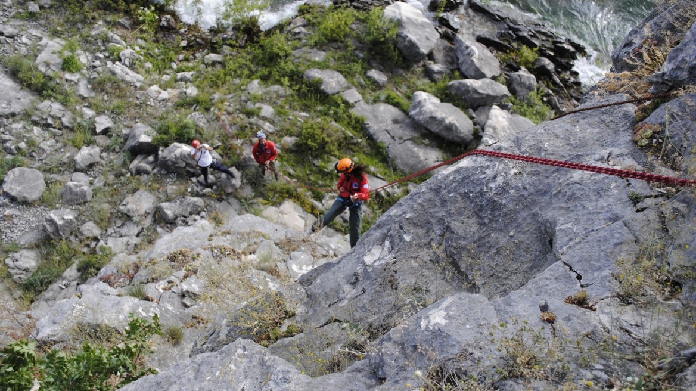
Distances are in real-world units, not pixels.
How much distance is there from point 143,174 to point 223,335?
6770 millimetres

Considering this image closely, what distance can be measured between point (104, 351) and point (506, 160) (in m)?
5.04

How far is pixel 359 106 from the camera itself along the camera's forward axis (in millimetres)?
12398

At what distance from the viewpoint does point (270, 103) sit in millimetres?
12258

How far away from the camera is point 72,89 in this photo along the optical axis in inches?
460

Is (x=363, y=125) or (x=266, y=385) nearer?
(x=266, y=385)

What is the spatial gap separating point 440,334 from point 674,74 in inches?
159

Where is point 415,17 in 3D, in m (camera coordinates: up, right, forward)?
(5.79, 2.18, 14.23)

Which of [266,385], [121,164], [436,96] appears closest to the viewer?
[266,385]

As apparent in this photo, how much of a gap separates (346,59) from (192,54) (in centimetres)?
481

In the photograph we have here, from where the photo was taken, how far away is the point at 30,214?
964 cm

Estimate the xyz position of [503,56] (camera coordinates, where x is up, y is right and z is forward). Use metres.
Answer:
(4.69, 5.25, 14.72)

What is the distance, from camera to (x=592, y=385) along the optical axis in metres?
2.78

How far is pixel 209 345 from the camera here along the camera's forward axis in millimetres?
5289

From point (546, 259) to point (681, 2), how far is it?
4320 mm

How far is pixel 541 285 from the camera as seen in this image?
3.95 metres

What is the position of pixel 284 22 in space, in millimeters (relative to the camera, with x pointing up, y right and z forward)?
(5713, -2094, 14422)

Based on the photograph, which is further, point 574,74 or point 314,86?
point 574,74

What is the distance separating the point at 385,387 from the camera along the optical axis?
3.39 meters

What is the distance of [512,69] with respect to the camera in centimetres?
1436

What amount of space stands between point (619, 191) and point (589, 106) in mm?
1772

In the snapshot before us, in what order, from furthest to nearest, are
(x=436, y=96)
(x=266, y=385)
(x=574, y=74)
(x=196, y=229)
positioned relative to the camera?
(x=574, y=74) → (x=436, y=96) → (x=196, y=229) → (x=266, y=385)
